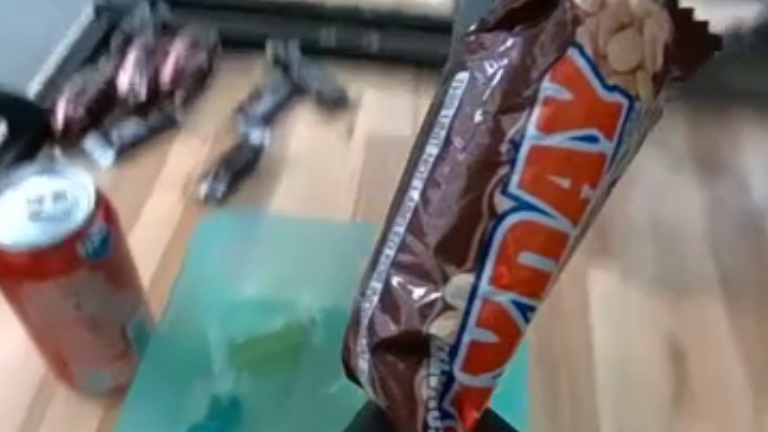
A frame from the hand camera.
| the red soda can max extent | 12.2 centimeters |
| the red soda can grasp width | 6.3 centimeters |
